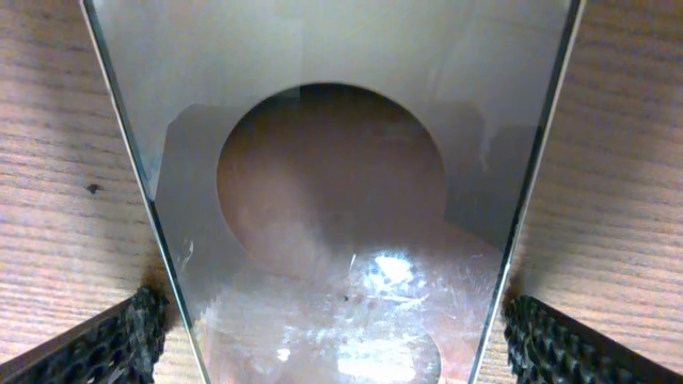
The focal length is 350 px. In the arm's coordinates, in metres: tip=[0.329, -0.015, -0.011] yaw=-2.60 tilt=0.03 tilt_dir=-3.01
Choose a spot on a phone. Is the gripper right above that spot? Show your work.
Phone: at (335, 122)
Spot straight below the gripper: (340, 314)
Offset right in the picture ≈ -0.001 m
Offset up in the picture ≈ 0.054 m
Picture right, in the arm's axes = (cos(yaw), sin(yaw)) = (cos(-2.60), sin(-2.60)) = (-0.857, -0.516)
Picture up, in the arm's axes = (-sin(yaw), cos(yaw)) = (0.516, -0.857)
Move = offset right * picture right + offset up * picture up = -0.001 * (-0.857, -0.516) + 0.054 * (0.516, -0.857) = (0.029, -0.046) m
Goal = tip + move = (0.329, -0.015) + (0.029, -0.046) = (0.358, -0.061) m
Distance to move = sqrt(0.029^2 + (-0.046)^2) = 0.054 m
Lined up (within 0.02 m)? 0.054 >= 0.02, so no
